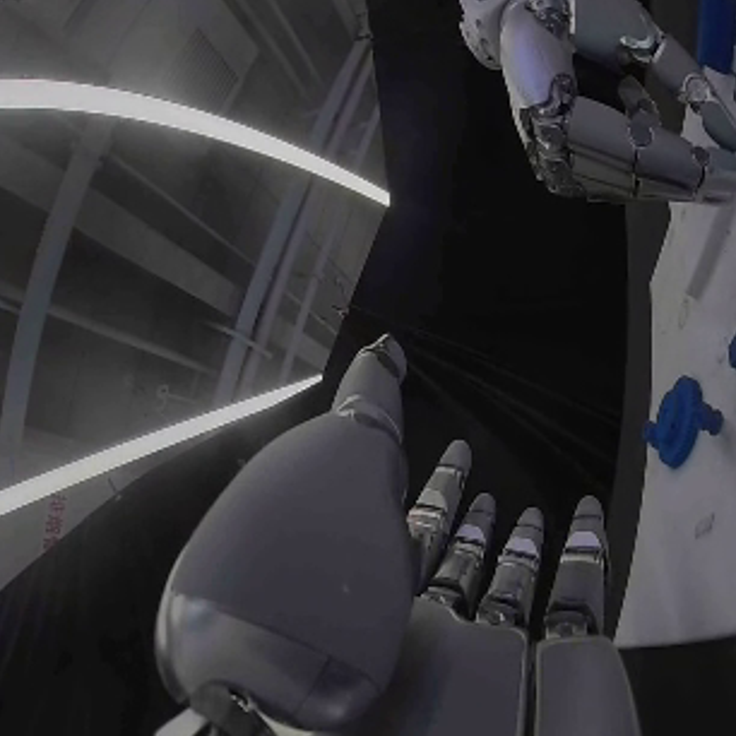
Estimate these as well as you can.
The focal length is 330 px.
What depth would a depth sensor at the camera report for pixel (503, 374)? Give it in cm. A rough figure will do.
112
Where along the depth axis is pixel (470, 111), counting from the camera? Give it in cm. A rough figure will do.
126
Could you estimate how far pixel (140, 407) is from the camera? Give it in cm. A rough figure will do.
217
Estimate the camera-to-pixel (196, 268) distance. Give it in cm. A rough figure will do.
220
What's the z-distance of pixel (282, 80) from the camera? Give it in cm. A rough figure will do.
248
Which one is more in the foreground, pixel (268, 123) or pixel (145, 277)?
pixel (145, 277)
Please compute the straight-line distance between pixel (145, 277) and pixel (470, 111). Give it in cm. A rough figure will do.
215
